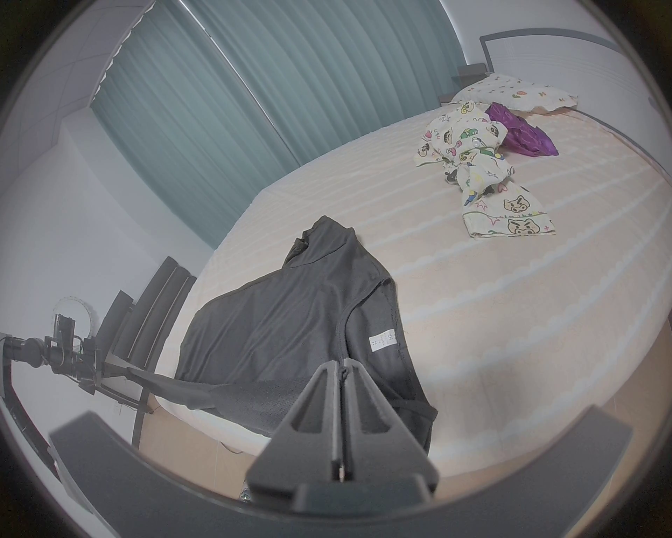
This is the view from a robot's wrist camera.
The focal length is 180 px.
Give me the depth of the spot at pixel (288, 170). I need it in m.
1.517m.
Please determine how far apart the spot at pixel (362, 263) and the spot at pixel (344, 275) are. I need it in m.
0.035m.
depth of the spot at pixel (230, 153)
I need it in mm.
1368mm.
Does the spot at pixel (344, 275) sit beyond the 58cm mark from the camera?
No.
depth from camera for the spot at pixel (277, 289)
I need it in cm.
36.2cm.
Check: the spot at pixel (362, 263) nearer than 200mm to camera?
No.
